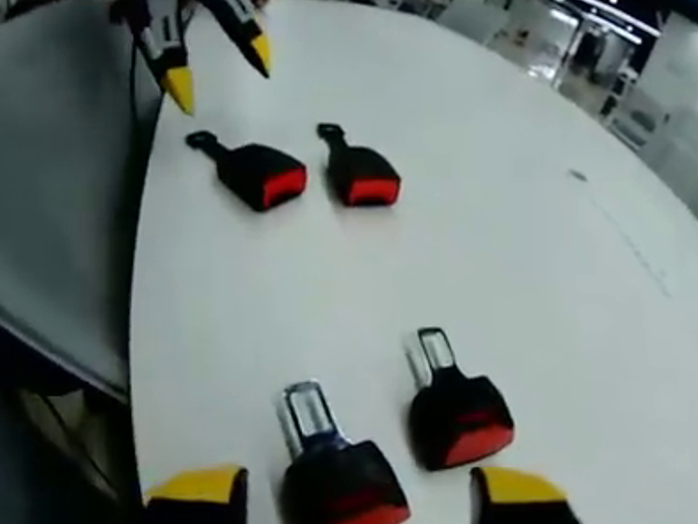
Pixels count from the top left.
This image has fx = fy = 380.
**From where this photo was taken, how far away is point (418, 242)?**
0.310 m.

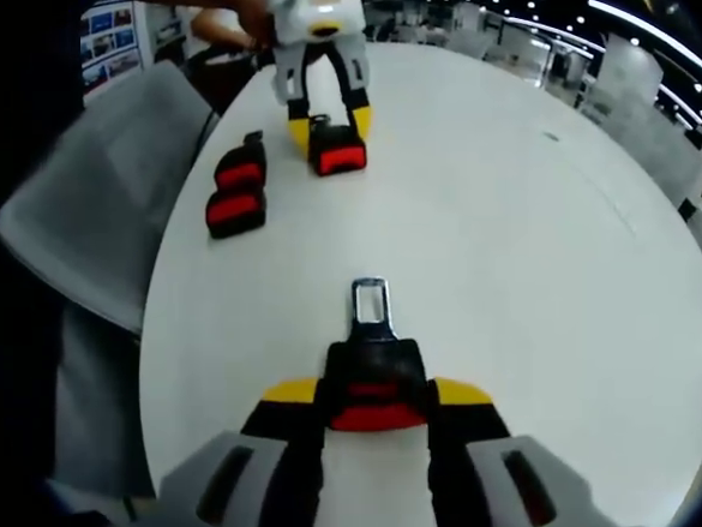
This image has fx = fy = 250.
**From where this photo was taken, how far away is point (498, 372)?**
0.126 m.

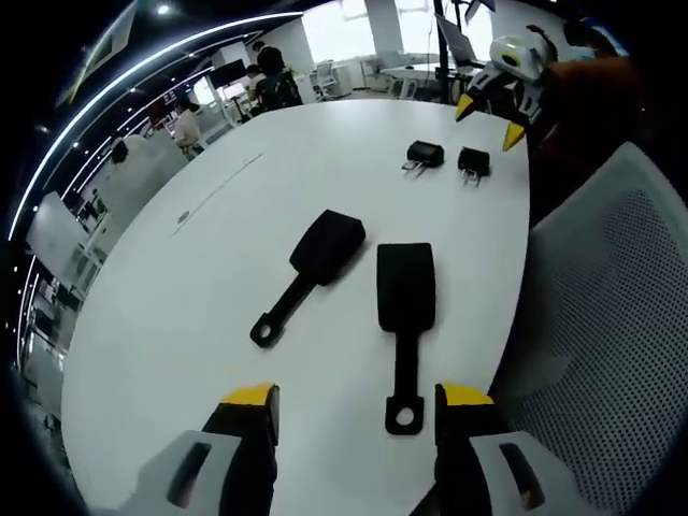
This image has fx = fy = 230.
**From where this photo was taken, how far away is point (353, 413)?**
0.157 m.

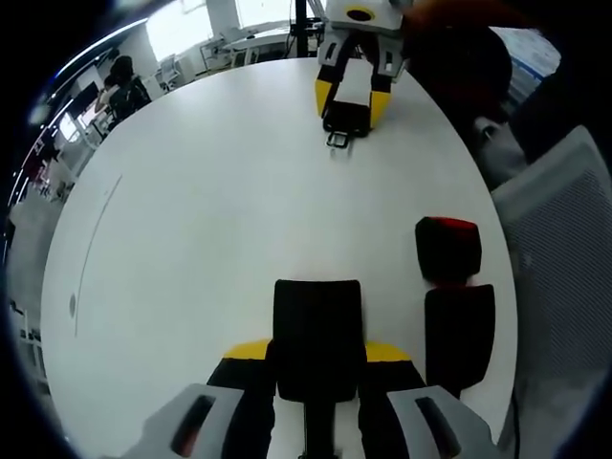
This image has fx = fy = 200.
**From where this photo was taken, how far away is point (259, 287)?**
0.148 m.

